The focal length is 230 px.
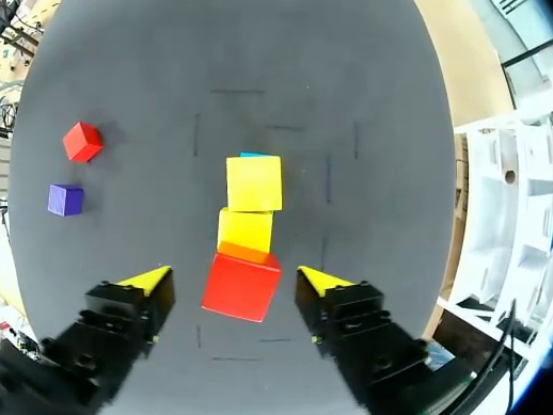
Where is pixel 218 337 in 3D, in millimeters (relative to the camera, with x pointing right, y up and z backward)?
(-60, -150, -220)

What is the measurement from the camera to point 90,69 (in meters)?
0.167

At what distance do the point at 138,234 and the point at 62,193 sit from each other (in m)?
0.097

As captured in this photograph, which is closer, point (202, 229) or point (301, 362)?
point (202, 229)

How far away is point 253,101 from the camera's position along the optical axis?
20.3 centimetres

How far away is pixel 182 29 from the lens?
0.182 m

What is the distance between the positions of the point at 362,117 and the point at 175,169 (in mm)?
202

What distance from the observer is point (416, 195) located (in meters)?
0.238

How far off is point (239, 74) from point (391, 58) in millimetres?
202

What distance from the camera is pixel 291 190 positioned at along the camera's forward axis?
0.216 metres

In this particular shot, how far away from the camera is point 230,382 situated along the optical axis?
229 millimetres

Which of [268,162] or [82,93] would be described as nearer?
[268,162]

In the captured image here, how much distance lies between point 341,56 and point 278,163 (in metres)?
0.189

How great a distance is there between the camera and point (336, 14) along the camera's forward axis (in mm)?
205

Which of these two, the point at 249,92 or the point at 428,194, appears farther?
the point at 428,194

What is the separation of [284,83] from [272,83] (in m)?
0.012

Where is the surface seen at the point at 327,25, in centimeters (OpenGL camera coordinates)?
(7.3, 21.9, -20.5)

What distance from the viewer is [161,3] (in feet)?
0.561

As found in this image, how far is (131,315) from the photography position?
0.058 m

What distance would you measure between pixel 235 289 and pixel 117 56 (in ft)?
0.930

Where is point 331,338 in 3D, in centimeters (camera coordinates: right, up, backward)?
(2.1, -4.7, -6.9)
